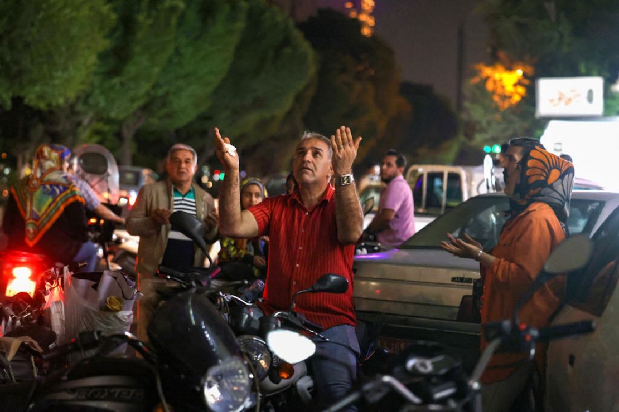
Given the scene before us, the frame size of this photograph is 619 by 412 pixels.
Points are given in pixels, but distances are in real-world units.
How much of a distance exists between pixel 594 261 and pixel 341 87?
5991 cm

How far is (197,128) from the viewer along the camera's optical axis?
49.1 m

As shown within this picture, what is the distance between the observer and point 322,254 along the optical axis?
4504mm

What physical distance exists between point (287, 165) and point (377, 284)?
5588 cm

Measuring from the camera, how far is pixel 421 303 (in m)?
6.48

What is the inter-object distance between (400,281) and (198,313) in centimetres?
335

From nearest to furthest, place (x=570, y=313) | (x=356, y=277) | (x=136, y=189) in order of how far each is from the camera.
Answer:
(x=570, y=313), (x=356, y=277), (x=136, y=189)

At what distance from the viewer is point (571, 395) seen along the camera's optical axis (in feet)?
13.2

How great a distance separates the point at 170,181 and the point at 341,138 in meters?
3.04

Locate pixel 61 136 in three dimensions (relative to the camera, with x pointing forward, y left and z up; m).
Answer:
(33.56, 8.89, 2.51)

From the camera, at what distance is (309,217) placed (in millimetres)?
4617

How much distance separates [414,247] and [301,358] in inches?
165

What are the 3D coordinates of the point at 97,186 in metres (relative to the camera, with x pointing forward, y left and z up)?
(14.38, 3.26, 0.30)

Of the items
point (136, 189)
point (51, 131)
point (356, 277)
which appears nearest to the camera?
point (356, 277)

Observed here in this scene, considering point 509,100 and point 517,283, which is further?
point 509,100

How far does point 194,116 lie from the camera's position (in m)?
43.4

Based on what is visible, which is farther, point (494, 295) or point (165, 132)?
point (165, 132)

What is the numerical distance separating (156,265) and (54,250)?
1.05 m

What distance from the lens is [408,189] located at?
9.44 m

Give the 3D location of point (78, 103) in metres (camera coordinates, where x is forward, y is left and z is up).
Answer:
(33.06, 8.15, 3.64)

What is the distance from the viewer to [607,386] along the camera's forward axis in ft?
12.6

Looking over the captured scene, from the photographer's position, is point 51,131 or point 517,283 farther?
point 51,131

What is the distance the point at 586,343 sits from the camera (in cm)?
400
